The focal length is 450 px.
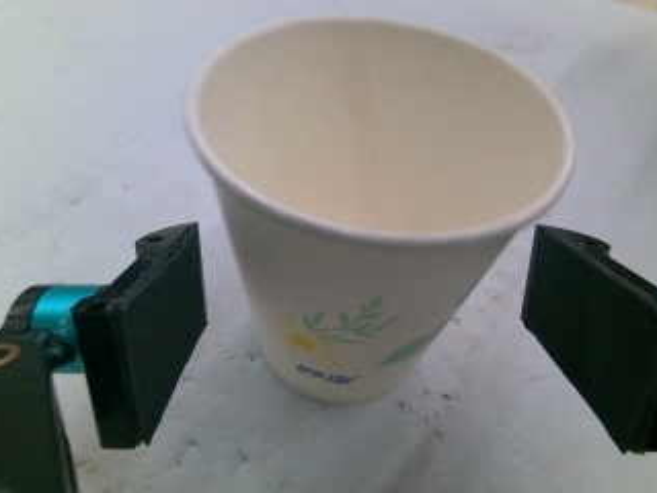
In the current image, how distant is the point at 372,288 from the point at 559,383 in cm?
9.7

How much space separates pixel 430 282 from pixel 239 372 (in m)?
0.08

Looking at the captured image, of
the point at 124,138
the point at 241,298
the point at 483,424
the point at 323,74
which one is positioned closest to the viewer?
the point at 323,74

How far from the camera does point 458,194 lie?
4.26 inches

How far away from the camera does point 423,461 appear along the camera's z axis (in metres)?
0.12

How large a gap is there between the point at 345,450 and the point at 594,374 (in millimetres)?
66

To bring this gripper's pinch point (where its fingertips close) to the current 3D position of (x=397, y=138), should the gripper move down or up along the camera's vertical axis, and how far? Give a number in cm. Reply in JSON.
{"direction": "up", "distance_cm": 3.5}

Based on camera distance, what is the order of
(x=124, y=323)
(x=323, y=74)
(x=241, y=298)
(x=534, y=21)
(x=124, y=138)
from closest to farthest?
(x=124, y=323) → (x=323, y=74) → (x=241, y=298) → (x=124, y=138) → (x=534, y=21)

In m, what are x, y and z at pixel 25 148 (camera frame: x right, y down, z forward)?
(-0.130, -0.042, 0.189)

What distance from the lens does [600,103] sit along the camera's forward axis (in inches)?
10.01

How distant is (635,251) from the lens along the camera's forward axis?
0.18 m

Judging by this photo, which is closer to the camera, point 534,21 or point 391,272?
point 391,272

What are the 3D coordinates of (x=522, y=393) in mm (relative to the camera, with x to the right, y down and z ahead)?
(59, 44, 135)

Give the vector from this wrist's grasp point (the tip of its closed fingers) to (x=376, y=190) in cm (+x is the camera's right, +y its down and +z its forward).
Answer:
(0.5, -2.3, 1.1)

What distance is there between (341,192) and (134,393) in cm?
7.5

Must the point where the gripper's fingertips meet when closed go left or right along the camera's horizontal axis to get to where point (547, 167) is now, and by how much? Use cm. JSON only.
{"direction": "right", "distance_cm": 3.1}

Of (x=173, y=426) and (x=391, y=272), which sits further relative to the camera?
(x=173, y=426)

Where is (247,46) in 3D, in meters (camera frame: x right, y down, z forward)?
(-0.017, -0.041, 0.092)

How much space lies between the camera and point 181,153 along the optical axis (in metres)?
0.20

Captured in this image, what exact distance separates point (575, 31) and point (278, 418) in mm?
345

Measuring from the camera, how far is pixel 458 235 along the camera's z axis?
0.07 metres

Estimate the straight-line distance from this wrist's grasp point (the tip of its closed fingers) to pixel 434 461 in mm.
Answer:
55

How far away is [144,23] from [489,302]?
0.856 ft

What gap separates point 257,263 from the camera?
0.08 metres

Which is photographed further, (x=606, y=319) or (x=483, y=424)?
(x=483, y=424)

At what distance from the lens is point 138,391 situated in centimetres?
7.2

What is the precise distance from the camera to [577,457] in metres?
0.12
